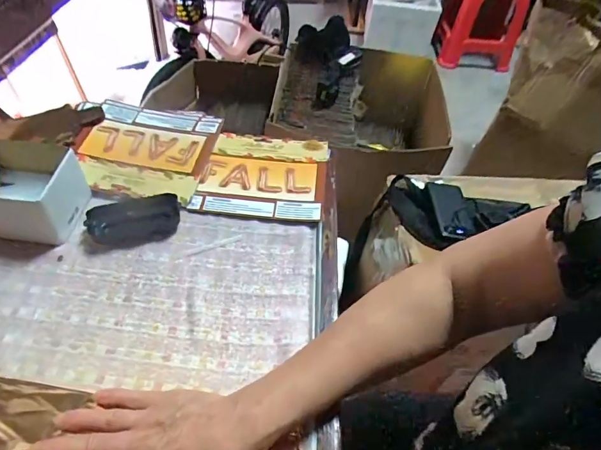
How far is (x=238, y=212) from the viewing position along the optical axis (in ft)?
1.713

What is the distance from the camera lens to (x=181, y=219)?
1.656 ft

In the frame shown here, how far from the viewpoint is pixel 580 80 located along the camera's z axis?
4.332 ft

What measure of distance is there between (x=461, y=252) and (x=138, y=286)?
0.331m

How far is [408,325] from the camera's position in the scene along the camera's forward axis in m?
0.345

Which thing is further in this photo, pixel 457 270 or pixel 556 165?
pixel 556 165

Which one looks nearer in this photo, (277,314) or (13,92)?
(277,314)

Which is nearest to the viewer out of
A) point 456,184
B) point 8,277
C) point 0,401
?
point 0,401

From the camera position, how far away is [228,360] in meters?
0.401

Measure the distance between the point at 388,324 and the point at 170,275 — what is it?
24.8 cm

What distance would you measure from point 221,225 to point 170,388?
0.672ft

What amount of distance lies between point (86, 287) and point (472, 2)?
260.5cm

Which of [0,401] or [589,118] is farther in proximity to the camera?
[589,118]

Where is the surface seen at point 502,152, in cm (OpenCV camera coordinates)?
(69.2, -25.1, 148.3)

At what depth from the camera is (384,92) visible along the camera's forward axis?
4.580 ft

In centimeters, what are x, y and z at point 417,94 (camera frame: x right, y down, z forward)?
(40.5, -45.5, 147.3)

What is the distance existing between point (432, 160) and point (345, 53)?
0.494 meters

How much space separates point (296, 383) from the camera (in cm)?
33.2

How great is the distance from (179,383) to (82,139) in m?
0.384

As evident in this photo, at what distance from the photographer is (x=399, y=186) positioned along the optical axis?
33.65 inches

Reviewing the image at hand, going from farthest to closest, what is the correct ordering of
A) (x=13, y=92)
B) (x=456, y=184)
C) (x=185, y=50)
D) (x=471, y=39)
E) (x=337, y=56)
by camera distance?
(x=471, y=39), (x=13, y=92), (x=185, y=50), (x=337, y=56), (x=456, y=184)

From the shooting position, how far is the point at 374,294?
0.372 m

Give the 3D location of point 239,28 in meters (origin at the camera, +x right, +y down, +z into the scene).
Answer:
(-0.240, -0.762, 1.573)
